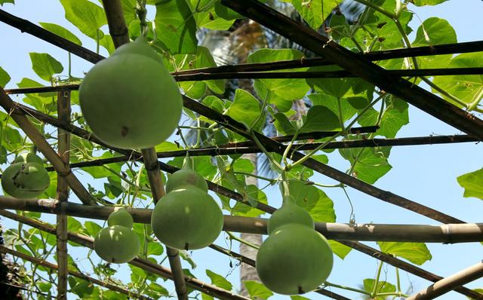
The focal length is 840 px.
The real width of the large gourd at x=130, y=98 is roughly 0.18 meters.
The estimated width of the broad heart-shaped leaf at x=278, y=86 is 0.17 meters.
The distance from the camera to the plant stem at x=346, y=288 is 2.54 meters.
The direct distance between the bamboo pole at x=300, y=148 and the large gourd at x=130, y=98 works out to 0.97 meters.
